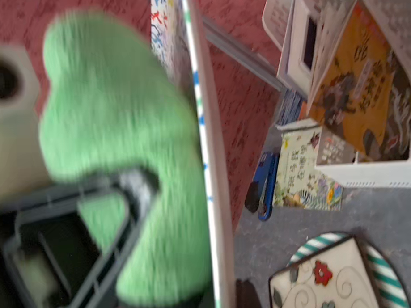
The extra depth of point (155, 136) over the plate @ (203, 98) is 3.3 centimeters.
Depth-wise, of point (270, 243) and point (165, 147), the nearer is point (165, 147).
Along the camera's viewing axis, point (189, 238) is 10.1 centimeters out.
